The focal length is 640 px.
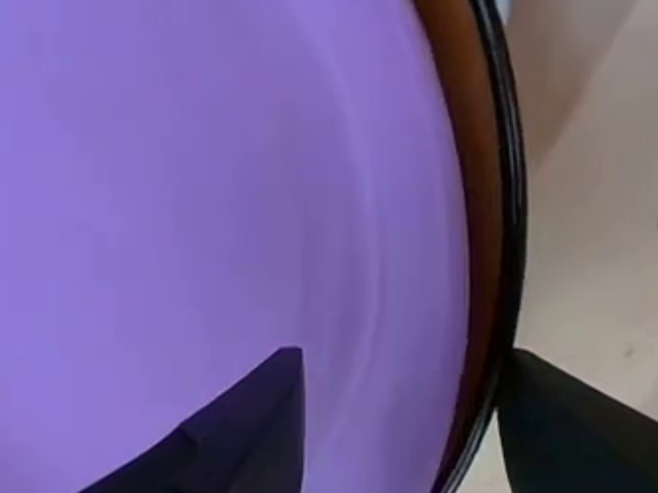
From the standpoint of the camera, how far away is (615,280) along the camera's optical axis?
0.151m

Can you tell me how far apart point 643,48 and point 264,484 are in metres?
0.123

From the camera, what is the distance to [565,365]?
16.1 centimetres

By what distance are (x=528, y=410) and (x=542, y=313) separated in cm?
7.7

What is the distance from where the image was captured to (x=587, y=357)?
0.158 metres

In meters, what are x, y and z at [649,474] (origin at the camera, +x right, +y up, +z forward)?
(0.031, -0.022, 0.061)

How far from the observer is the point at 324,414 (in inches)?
5.14

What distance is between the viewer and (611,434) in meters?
0.070

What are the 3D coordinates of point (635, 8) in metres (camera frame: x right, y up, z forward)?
(0.065, 0.051, 0.137)

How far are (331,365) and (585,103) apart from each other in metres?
0.082

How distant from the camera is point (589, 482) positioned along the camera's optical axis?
72 millimetres

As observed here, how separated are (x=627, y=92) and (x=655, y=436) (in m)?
0.095

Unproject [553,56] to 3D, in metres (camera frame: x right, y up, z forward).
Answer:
(0.051, 0.043, 0.146)

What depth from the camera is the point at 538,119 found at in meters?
0.150

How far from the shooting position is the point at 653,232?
0.478 ft

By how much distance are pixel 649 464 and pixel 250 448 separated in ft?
0.133

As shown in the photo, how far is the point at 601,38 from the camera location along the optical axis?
0.462 ft
